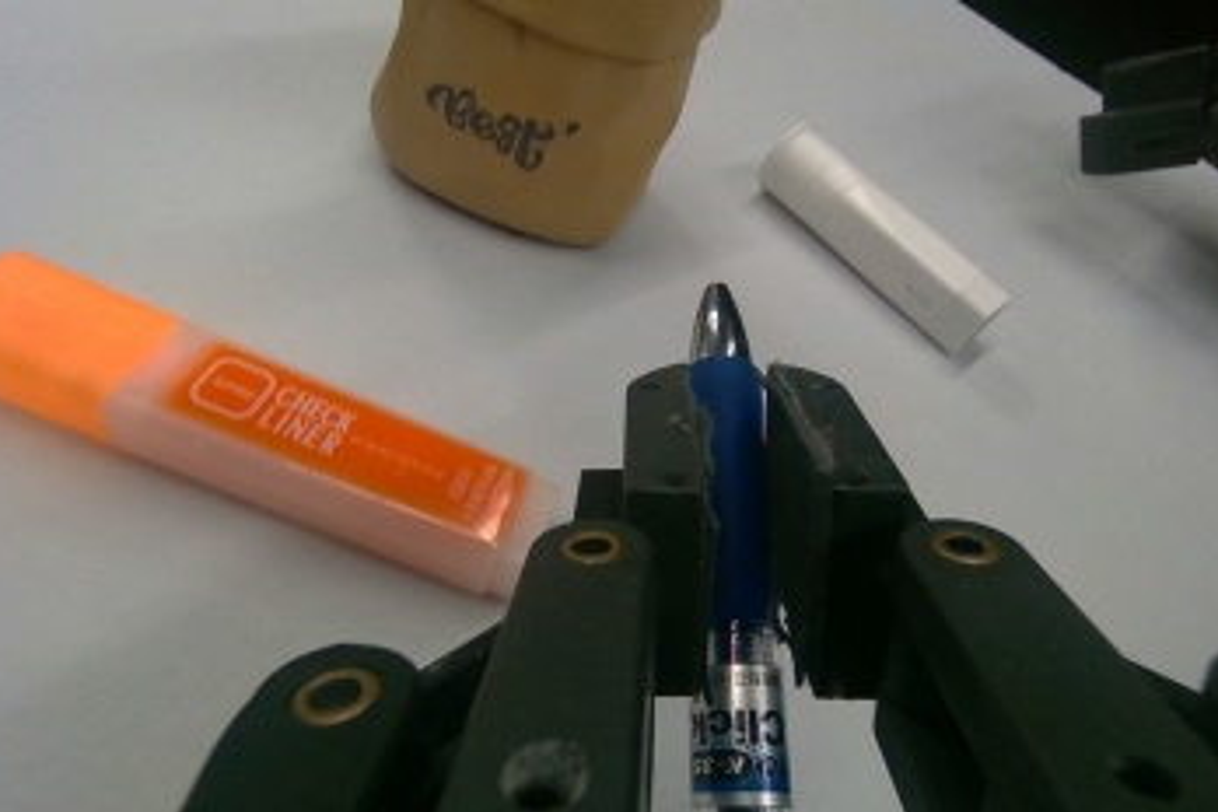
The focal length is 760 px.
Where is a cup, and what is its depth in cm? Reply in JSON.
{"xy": [544, 106], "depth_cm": 18.1}
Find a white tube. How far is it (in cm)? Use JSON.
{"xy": [887, 236], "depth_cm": 23.9}
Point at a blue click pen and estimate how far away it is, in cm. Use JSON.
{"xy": [733, 509], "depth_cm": 9.5}
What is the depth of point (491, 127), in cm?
18.7
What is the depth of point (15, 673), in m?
0.117
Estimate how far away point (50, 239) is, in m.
0.169
